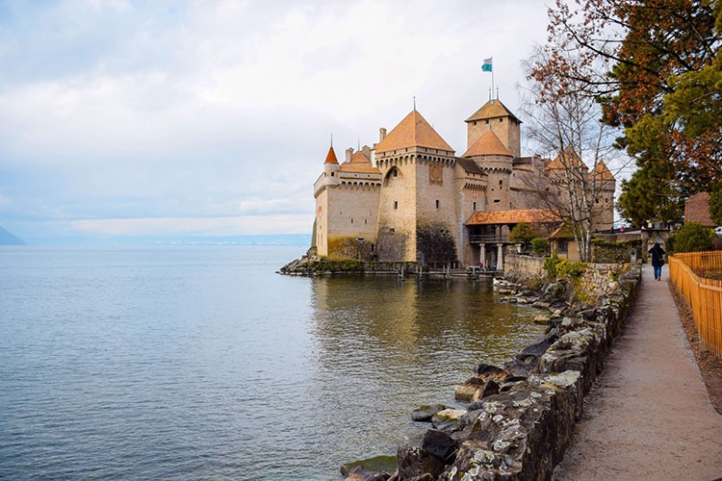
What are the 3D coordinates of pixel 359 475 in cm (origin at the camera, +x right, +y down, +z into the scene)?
(-2, 332, 784)

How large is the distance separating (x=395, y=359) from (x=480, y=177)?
40.8 m

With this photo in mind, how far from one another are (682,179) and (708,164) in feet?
9.65

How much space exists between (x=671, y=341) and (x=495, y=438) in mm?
6763

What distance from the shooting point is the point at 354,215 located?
5381 cm

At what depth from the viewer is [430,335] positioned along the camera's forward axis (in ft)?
63.7

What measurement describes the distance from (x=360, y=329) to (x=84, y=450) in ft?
41.5

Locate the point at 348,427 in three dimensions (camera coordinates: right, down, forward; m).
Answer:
(-0.22, 3.45, 10.22)

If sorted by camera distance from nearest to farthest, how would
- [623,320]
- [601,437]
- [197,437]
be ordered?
[601,437]
[197,437]
[623,320]

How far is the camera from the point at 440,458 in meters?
6.50

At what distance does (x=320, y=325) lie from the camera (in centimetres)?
2270

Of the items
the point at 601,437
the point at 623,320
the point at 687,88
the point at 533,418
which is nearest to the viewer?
the point at 533,418

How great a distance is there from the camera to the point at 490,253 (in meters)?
54.3

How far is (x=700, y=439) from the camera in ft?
17.7

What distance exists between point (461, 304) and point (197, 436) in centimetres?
1978

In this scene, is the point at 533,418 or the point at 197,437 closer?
the point at 533,418

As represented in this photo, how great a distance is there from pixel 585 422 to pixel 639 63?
25.3 ft

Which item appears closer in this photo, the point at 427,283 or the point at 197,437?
the point at 197,437

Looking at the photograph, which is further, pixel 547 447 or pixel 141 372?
pixel 141 372

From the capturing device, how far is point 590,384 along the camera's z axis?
7328 millimetres

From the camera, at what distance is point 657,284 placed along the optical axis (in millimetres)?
19391

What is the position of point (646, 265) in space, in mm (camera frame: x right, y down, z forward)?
(14842, 1276, 28859)

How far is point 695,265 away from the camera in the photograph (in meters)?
17.3
